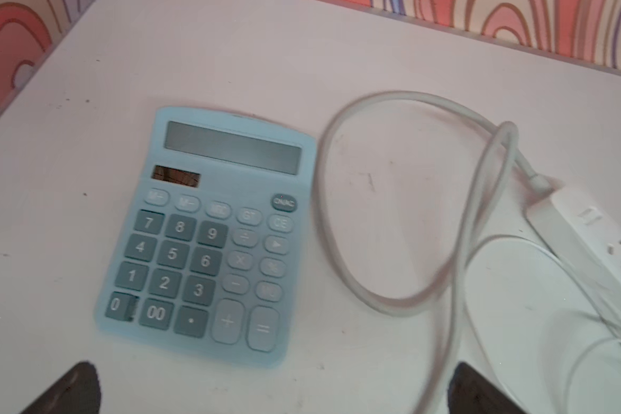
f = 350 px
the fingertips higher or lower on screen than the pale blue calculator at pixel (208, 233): lower
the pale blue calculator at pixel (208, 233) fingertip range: 5.6 in
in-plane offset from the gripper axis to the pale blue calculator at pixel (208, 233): left by 1.5 in and down by 1.7 in
